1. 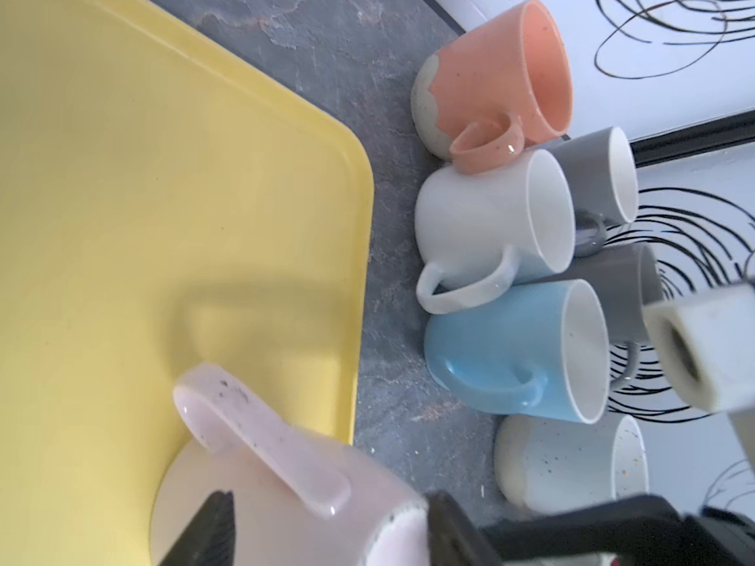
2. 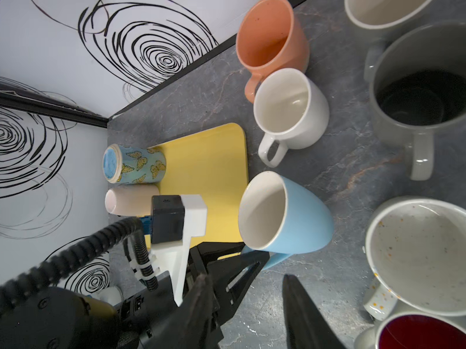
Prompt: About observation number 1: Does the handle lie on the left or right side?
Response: left

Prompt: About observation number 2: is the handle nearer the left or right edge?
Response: right

